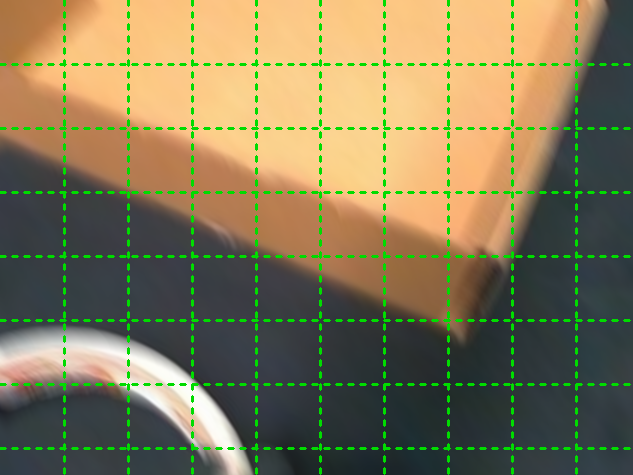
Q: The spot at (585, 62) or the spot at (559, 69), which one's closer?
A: The spot at (559, 69)
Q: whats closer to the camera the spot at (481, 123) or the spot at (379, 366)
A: The spot at (379, 366)
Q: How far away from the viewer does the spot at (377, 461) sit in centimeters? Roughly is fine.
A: Approx. 20 cm
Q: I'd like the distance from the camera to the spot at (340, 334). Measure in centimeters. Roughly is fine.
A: Approx. 23 cm
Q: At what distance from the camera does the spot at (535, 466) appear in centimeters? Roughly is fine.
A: Approx. 21 cm
